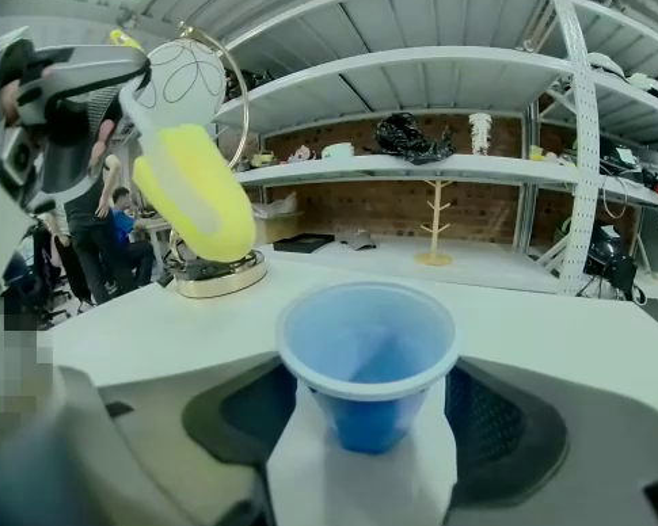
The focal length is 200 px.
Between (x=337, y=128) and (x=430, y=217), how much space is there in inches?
37.97

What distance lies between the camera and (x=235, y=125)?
1.29 meters

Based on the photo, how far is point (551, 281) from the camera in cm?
53.0

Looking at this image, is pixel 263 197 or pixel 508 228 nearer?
pixel 508 228

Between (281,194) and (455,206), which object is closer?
(455,206)

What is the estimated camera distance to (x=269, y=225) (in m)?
1.25

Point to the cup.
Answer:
(368, 349)

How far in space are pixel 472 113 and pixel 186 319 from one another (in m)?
1.56

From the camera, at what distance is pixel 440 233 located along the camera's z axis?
126.8 cm

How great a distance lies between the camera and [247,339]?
0.20 metres

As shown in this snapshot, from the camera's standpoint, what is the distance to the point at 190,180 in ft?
0.33

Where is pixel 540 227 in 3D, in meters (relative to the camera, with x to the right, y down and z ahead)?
(1.366, -0.237, 0.902)

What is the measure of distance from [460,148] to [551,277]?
0.94 metres

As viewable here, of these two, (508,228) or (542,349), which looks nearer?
(542,349)

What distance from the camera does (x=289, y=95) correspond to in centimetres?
91.8

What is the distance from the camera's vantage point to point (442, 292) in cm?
25.1

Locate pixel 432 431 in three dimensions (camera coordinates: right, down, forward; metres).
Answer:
(0.055, 0.100, 0.090)

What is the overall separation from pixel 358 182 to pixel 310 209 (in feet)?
1.60
